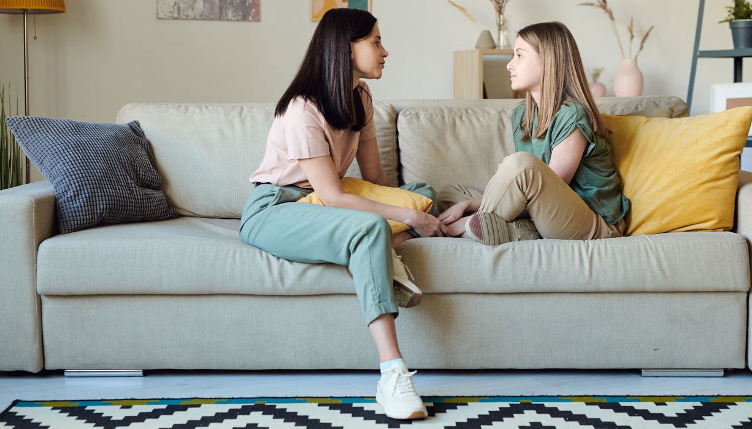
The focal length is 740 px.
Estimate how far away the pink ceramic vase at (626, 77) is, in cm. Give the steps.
Opposite edges: (628, 58), (628, 97)
True size ≈ 21.2 cm
Size in the image = 97 − 58 = 39 px
Depth = focal length × true size / size in the image = 740 × 21.2 / 39 = 402.3 cm
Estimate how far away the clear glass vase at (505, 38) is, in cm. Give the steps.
Opposite edges: (504, 26), (504, 49)
True size ≈ 12.7 cm
Size in the image = 49 − 26 = 23 px
Depth = focal length × true size / size in the image = 740 × 12.7 / 23 = 408.6 cm
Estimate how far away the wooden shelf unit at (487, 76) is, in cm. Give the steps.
Opposite edges: (452, 92), (514, 92)
True size ≈ 33.7 cm
Size in the image = 514 − 452 = 62 px
Depth = focal length × true size / size in the image = 740 × 33.7 / 62 = 402.2 cm
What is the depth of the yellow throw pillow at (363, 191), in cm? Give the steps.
Opposite edges: (298, 201), (432, 206)
True size ≈ 36.8 cm
Size in the image = √((432 − 298)² + (206 − 201)²) = 134 px
Depth = focal length × true size / size in the image = 740 × 36.8 / 134 = 203.2 cm
